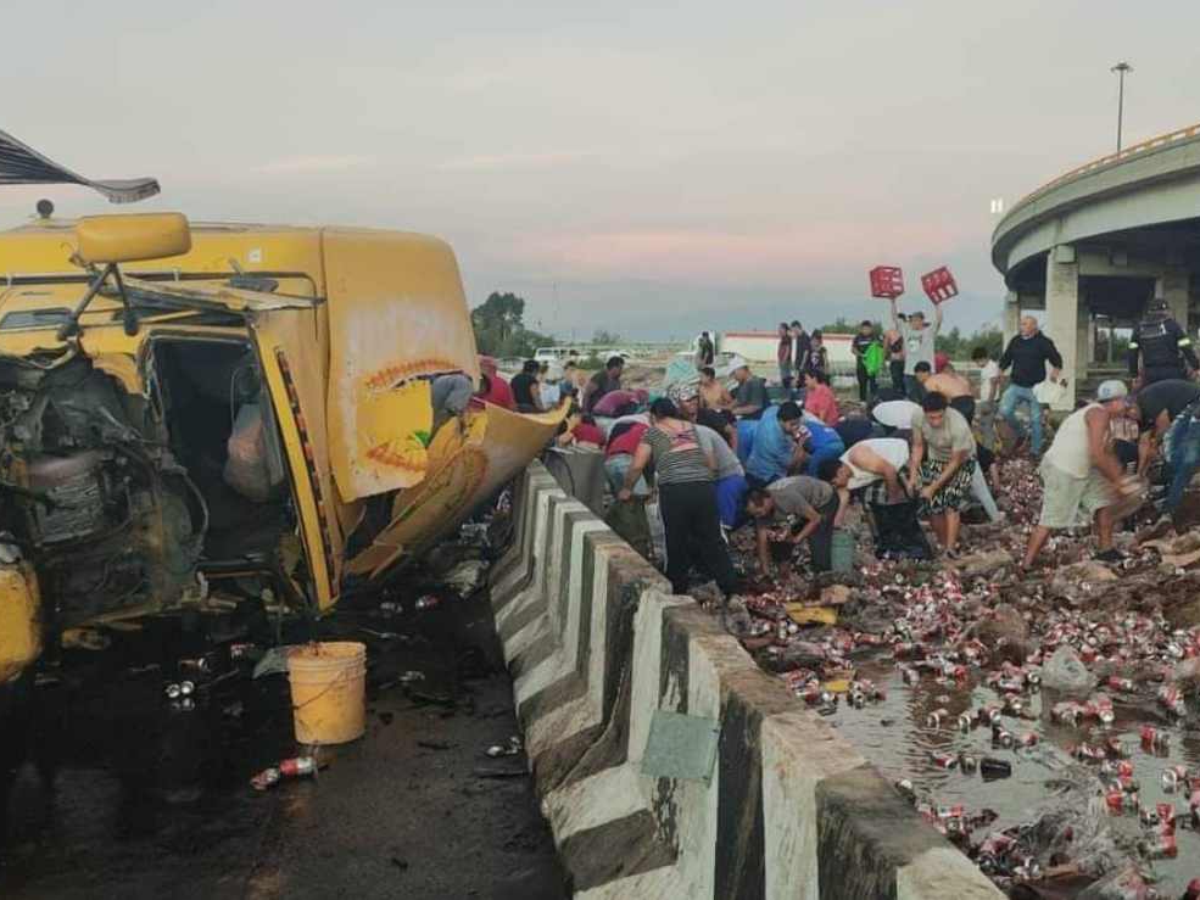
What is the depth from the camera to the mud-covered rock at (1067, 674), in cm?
673.0
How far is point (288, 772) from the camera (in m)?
5.438
